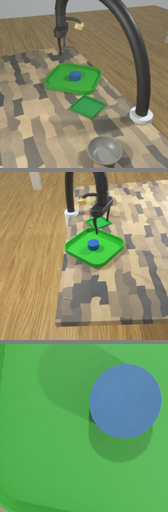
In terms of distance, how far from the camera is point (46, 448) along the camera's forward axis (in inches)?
10.37

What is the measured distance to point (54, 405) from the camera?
257 millimetres

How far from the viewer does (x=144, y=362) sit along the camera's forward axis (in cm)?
24.8

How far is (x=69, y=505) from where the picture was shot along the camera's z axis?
27.1 centimetres
